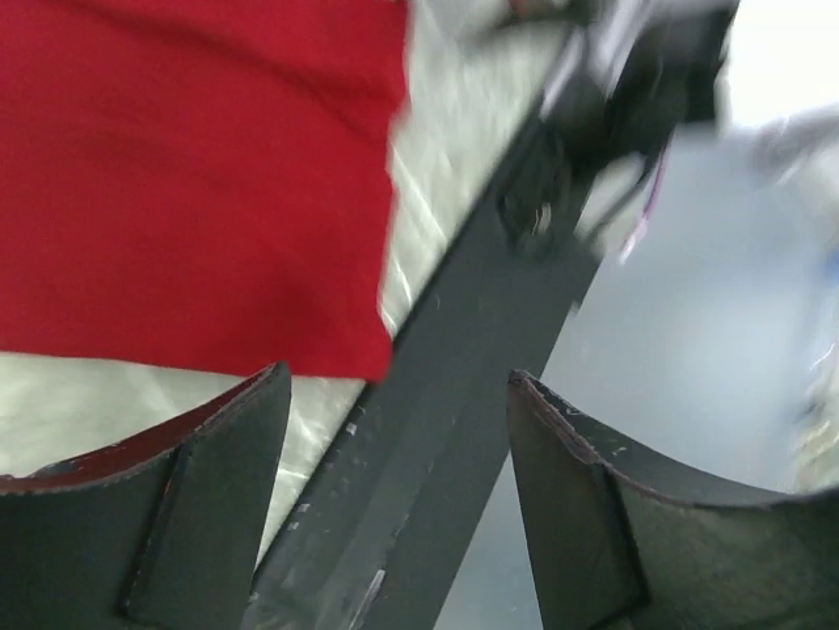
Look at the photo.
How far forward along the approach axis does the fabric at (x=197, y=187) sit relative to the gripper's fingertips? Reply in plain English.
Along the gripper's pointing direction, the fabric at (x=197, y=187) lies ahead of the fingertips by 15.8 centimeters.
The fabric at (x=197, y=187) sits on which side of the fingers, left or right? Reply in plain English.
In this image, the fabric at (x=197, y=187) sits on the gripper's left.
